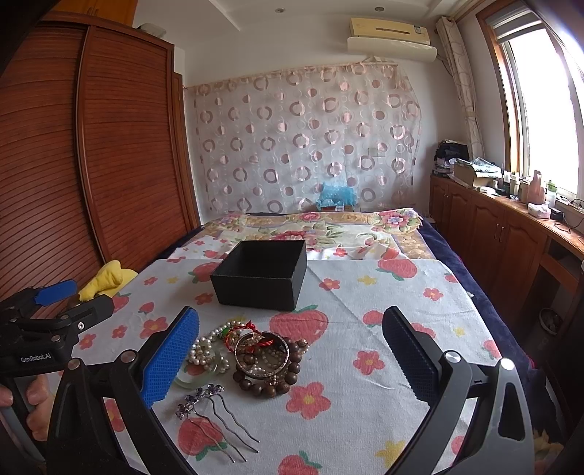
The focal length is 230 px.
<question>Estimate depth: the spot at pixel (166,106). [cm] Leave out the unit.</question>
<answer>104.8</answer>
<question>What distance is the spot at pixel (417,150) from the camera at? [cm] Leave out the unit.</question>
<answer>178.7</answer>
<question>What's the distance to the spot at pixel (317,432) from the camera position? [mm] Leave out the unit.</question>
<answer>153</answer>
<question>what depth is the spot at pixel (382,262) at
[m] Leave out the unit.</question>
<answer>0.410</answer>
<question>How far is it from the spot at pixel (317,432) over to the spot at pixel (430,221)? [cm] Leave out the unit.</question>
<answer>219.5</answer>
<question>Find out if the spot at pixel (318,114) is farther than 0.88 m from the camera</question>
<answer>yes</answer>
